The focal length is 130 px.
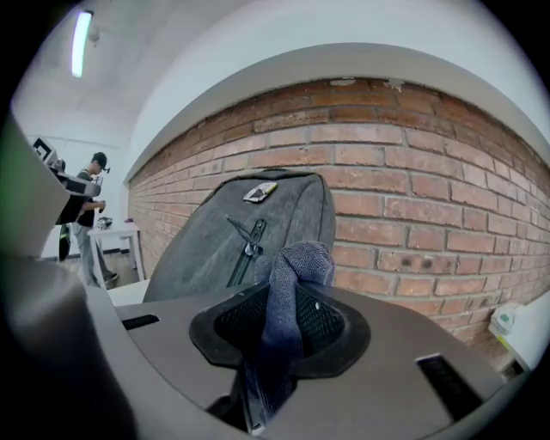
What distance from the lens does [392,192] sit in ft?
0.757

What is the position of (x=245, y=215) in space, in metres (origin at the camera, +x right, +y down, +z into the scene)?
(-0.053, -0.005, 0.192)

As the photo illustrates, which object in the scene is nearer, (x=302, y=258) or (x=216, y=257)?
(x=302, y=258)

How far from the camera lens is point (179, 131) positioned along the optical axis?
0.485 m

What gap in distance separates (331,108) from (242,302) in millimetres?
430

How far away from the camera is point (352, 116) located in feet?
0.829

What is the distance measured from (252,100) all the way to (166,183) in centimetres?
70.2

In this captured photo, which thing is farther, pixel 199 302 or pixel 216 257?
pixel 216 257

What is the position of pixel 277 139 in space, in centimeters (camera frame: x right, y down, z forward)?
(-1.0, -22.7, 33.8)

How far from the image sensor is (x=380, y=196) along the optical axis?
242 millimetres

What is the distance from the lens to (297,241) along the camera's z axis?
0.473 feet

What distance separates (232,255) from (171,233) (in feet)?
2.408

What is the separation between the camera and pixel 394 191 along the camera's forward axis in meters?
0.228

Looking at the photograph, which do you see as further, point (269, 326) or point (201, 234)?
point (201, 234)

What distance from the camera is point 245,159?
0.383 meters

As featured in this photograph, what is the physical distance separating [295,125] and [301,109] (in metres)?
0.055

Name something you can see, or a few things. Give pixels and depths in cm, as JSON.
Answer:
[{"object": "blue cloth", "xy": [288, 284], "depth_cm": 9.5}, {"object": "dark grey backpack", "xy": [215, 241], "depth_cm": 15.9}]

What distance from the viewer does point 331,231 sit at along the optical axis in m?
0.172
